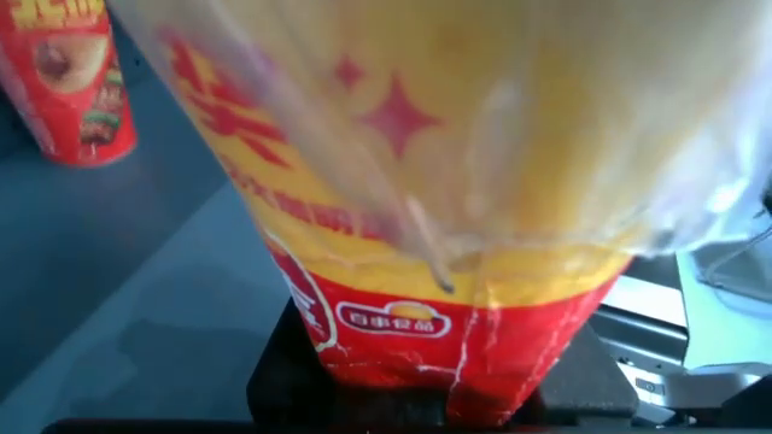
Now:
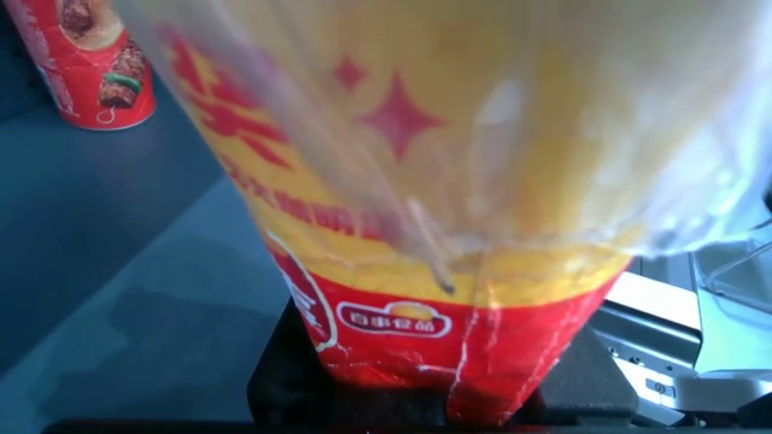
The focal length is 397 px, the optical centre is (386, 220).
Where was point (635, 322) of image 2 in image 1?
[623, 322]
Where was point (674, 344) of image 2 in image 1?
[662, 342]
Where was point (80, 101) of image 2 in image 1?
[61, 141]
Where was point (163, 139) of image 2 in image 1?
[145, 172]
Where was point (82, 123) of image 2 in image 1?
[64, 161]
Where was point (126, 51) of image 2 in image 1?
[103, 90]
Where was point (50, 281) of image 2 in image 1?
[34, 319]
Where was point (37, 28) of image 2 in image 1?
[16, 76]
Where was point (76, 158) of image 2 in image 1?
[59, 196]
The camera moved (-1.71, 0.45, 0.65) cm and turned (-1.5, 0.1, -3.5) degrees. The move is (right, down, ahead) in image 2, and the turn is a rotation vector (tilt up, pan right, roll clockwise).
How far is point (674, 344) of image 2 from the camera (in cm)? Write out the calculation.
Match in image 1: (662, 342)
Lens distortion: small
With the camera's turn undone = (662, 342) rotated by (1.5, -0.1, 3.5) degrees = (651, 347)
Disparity in x = 651 - 674 = -23 px
Pixels from centre = 651 - 386 = 265 px
Depth = (focal length * move right - pixels from centre * move ahead) / disparity = (397 * (-1.71) - 265 * 0.65) / (-23) = (-678.87 - 172.25) / (-23) = -851.12 / (-23) = 37.0 cm
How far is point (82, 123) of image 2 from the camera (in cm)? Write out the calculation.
Match in image 1: (64, 161)
Lens distortion: small
With the camera's turn undone = (64, 161) rotated by (1.5, -0.1, 3.5) degrees = (66, 131)
Disparity in x = 66 - 82 = -16 px
Pixels from centre = 66 - 386 = -320 px
Depth = (focal length * move right - pixels from centre * move ahead) / disparity = (397 * (-1.71) - (-320) * 0.65) / (-16) = (-678.87 - (-208)) / (-16) = -470.87 / (-16) = 29.4 cm
